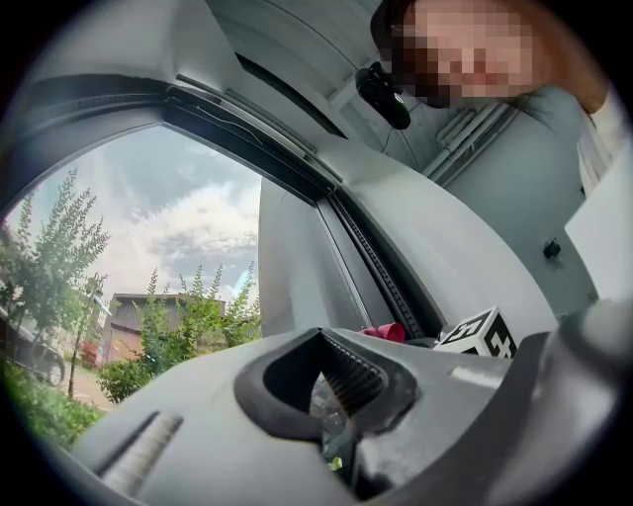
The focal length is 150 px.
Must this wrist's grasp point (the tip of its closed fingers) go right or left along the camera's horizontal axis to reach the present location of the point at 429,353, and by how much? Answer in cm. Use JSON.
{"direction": "right", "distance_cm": 4.9}

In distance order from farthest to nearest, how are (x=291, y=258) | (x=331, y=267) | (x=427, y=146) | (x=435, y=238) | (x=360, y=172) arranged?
(x=427, y=146) > (x=291, y=258) > (x=360, y=172) > (x=331, y=267) > (x=435, y=238)

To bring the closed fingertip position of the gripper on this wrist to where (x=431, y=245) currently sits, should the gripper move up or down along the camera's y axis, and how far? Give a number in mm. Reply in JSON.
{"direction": "up", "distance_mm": 72}

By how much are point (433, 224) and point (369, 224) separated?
0.615 feet

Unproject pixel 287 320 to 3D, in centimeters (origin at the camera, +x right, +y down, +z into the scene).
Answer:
(-14.6, 32.7, 67.7)

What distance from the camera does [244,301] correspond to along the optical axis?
6.457 feet

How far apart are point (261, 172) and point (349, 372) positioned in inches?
23.38

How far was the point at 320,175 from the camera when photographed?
21.48 inches

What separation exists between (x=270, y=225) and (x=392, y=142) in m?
1.65

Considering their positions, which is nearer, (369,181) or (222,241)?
(369,181)

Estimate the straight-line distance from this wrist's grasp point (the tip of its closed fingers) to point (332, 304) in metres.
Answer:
0.36

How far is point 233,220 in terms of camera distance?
2.13 meters

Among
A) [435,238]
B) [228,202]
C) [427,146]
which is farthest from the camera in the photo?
[228,202]

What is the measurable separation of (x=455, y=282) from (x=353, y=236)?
28.6 cm

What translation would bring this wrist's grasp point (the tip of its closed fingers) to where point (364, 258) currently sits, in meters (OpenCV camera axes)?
(0.114, -0.040, 0.268)

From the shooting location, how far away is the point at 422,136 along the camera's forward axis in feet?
4.46

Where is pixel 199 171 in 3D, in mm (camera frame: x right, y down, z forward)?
(-1609, -1115, 1566)

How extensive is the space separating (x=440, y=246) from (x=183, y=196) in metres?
2.71

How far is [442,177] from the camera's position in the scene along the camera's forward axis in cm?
139.8

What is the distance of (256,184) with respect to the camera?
204.2 cm

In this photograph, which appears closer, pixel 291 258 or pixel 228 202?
pixel 291 258

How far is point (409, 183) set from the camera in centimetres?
40.8

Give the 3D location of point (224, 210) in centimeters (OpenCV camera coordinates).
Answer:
(-142.6, -64.5, 201.7)

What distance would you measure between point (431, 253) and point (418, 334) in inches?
7.76

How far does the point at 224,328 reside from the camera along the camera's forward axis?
1640mm

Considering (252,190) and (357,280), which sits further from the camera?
(252,190)

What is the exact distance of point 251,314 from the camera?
196.1cm
